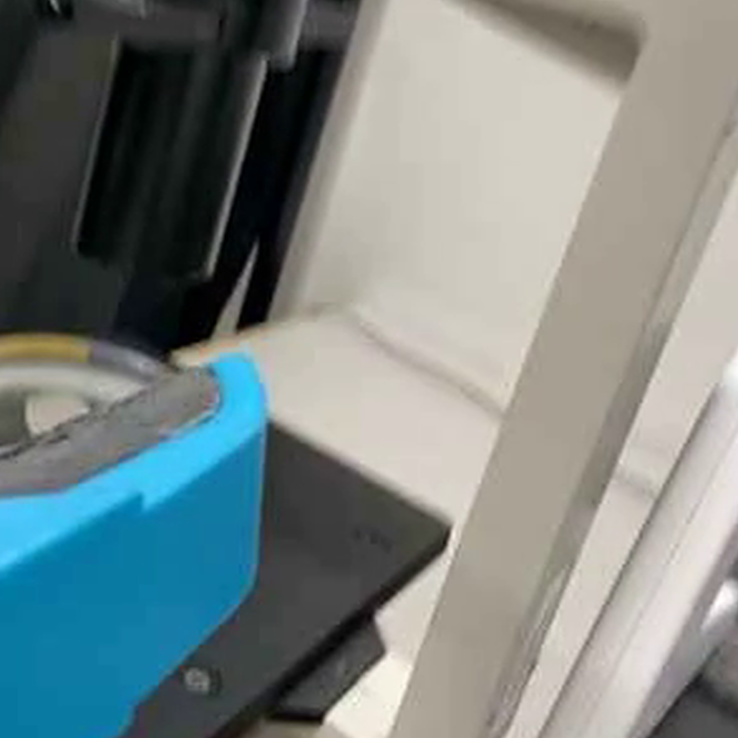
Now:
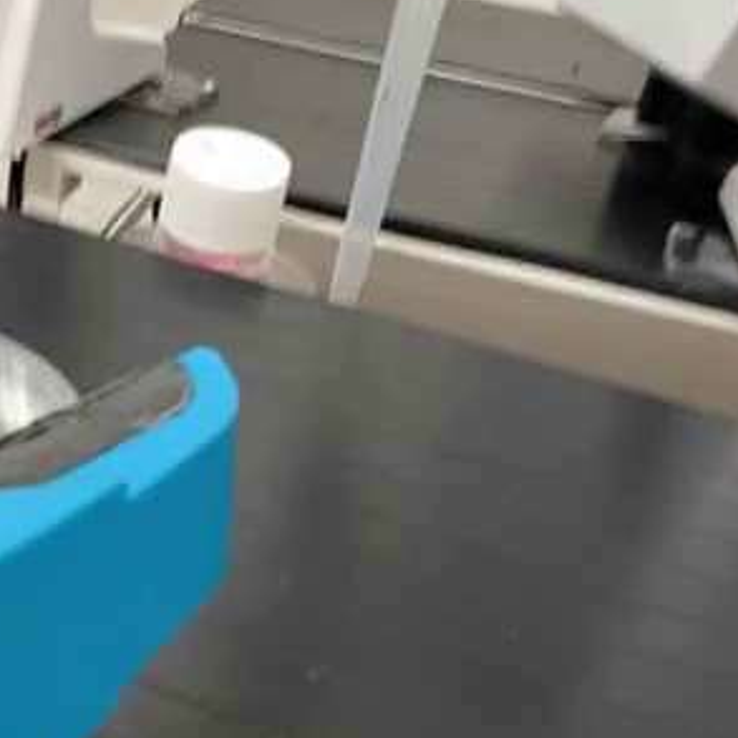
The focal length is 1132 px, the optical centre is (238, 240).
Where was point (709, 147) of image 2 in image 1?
out of view
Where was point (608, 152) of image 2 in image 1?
out of view
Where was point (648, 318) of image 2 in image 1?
out of view
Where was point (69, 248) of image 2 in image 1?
out of view
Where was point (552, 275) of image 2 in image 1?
out of view
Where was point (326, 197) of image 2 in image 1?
out of view
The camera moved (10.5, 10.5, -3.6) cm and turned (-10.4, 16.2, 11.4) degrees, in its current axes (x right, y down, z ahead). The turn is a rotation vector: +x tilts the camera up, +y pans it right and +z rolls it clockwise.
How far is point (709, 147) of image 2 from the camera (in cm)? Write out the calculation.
Same point in image 1: out of view, so can't triangulate
Depth by eye ≈ 54.7 cm
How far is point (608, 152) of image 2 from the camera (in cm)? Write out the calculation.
Same point in image 1: out of view, so can't triangulate
Depth by eye ≈ 55.4 cm
